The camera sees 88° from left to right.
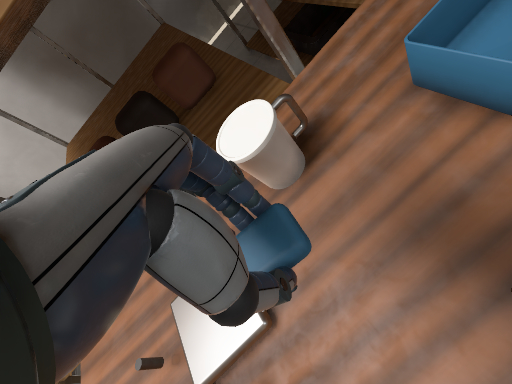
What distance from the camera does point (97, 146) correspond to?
1.078m

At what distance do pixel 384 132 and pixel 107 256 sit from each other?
1.319 feet

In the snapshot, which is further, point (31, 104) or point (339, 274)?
point (31, 104)

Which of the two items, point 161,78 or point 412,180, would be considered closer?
point 412,180

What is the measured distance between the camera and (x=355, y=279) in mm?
323

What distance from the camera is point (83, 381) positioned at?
1.783 feet

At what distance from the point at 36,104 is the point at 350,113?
320.4cm

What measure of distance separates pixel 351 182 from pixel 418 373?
0.227m

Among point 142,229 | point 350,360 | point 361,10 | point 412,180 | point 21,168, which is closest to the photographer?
point 142,229

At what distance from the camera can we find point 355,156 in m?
0.392

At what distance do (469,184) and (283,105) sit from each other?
0.345 meters

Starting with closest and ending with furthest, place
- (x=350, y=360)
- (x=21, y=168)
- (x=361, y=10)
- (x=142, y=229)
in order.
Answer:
1. (x=142, y=229)
2. (x=350, y=360)
3. (x=361, y=10)
4. (x=21, y=168)

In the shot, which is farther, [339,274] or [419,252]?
[339,274]

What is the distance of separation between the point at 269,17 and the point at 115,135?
1378 mm

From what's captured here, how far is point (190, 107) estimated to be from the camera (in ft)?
3.754

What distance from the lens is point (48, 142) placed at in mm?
2780

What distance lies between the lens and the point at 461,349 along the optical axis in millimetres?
246

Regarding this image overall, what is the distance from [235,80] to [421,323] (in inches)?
39.17

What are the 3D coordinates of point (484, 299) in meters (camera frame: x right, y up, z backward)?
(0.217, -0.102, -0.250)

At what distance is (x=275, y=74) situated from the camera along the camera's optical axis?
1.977 metres

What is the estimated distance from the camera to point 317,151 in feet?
1.434

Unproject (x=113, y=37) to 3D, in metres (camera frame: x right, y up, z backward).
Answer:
(-1.380, 1.496, -2.548)

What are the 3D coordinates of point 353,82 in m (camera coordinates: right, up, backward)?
(0.168, 0.188, -0.453)
